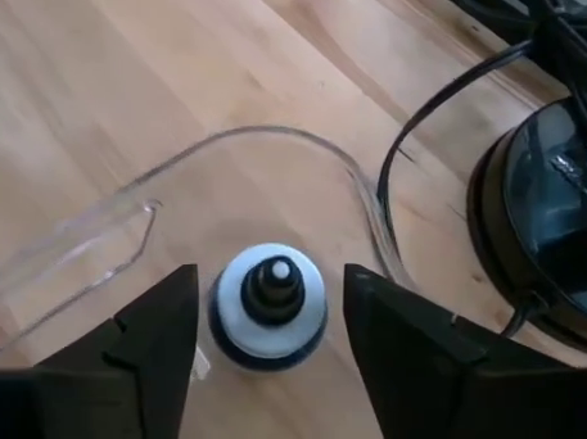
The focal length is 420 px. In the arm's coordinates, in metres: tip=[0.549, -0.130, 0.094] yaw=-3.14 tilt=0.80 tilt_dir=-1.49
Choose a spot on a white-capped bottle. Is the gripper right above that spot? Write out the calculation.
White-capped bottle: pixel (266, 302)
Where the gripper would land: (275, 278)
Error right in the image ≈ -0.003 m
Error up in the image ≈ -0.008 m
Image right, in the arm's axes = (cos(yaw), sin(yaw)) = (cos(-3.14), sin(-3.14)) = (-1.000, -0.002)
Image up, in the arm's axes = (-sin(yaw), cos(yaw)) = (0.002, -1.000)
Move = error right × image right + error up × image up = -0.003 × (-1.000, -0.002) + (-0.008) × (0.002, -1.000) = (0.003, 0.008) m
Goal = tip + move = (0.549, -0.130) + (0.003, 0.008) = (0.552, -0.122) m
Distance to move = √(0.003² + 0.008²) = 0.009 m
Lined up (within 0.02 m)? 0.009 < 0.02, so yes
